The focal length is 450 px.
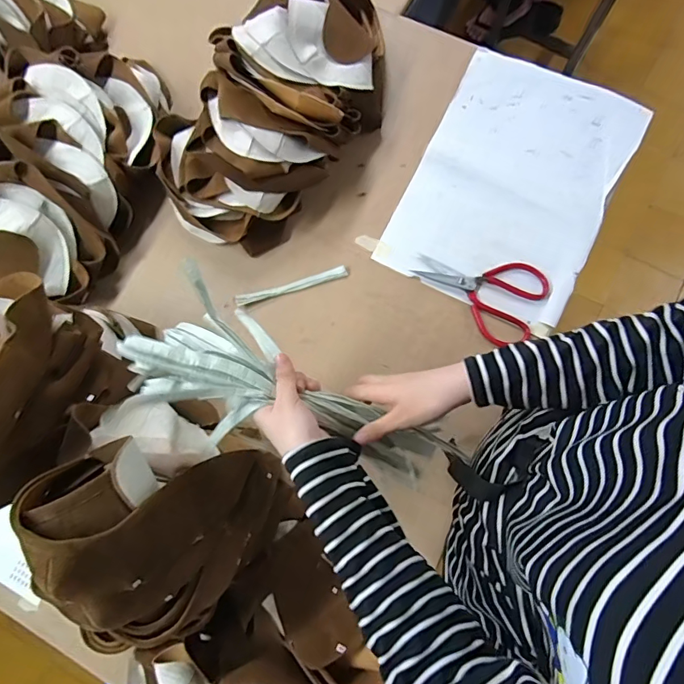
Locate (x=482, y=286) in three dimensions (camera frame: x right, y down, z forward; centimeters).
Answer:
(22.2, -8.8, 71.7)

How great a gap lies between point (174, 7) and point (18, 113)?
39.9 cm

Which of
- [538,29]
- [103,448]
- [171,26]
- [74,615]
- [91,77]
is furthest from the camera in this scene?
[538,29]

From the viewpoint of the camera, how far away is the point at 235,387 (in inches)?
17.11

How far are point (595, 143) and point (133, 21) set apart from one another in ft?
2.84

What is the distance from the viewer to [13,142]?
0.63m

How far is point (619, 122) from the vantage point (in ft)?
2.43

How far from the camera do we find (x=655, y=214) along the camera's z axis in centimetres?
148.7

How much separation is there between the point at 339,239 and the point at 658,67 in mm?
1505

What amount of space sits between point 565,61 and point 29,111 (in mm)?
1563

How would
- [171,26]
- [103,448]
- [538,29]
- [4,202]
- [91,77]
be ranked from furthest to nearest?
[538,29] > [171,26] > [91,77] > [4,202] > [103,448]

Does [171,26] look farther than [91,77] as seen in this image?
Yes

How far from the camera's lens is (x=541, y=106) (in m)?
0.76

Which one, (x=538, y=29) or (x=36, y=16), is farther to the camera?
(x=538, y=29)

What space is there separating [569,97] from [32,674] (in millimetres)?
1897

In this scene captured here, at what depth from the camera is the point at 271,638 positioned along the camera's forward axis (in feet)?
1.99

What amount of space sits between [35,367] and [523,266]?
0.68 meters

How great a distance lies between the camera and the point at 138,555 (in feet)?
1.41

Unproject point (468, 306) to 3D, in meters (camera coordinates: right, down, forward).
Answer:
(0.200, -0.056, 0.718)

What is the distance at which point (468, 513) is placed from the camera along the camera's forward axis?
0.47 metres

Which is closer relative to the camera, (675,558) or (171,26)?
(675,558)

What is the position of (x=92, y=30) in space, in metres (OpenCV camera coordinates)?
(-0.442, -0.552, 0.814)

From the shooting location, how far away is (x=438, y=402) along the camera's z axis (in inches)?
17.22
